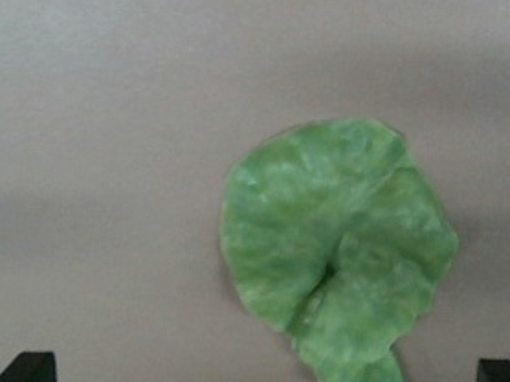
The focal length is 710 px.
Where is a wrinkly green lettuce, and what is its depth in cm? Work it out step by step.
Position in the image: (336, 234)
Endpoints: (301, 359), (368, 120)
Size in pixels = √((368 − 301)² + (359 − 120)²) = 248 px
True size ≈ 11.8 cm
Depth = focal length × true size ÷ size in pixels = 710 × 11.8 ÷ 248 = 33.8 cm
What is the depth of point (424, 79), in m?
0.336
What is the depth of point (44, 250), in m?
0.334
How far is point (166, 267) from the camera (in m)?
0.339
